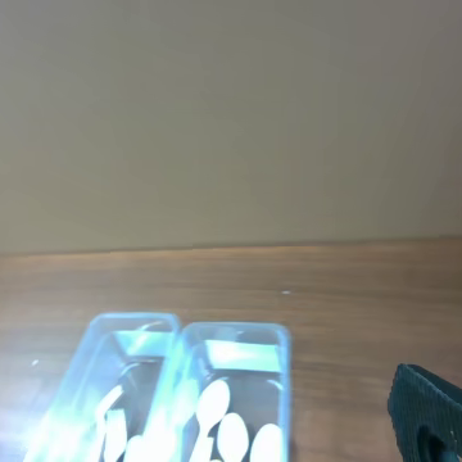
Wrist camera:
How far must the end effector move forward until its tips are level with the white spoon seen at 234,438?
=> 26.7 cm
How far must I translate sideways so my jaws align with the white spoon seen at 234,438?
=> right by 5.1 cm
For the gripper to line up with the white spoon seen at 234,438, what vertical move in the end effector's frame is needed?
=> down by 35.0 cm
